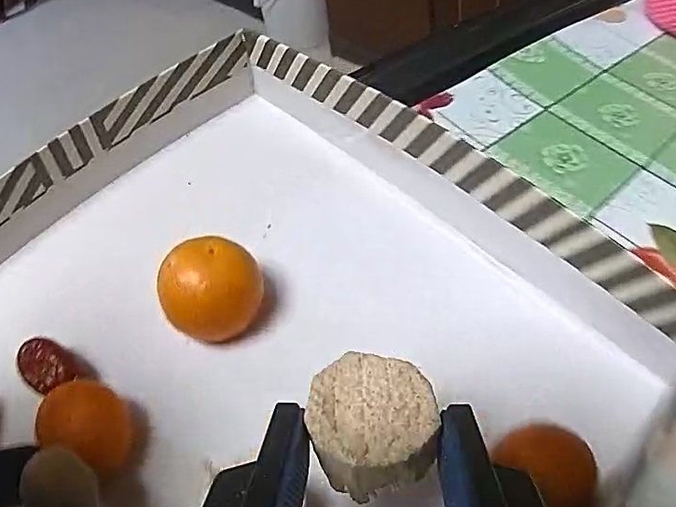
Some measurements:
Q1. What's the actual width across the beige cut chunk?
A1. roughly 2.7 cm

Q2. please estimate depth for the beige cut chunk
A2. roughly 11.3 cm

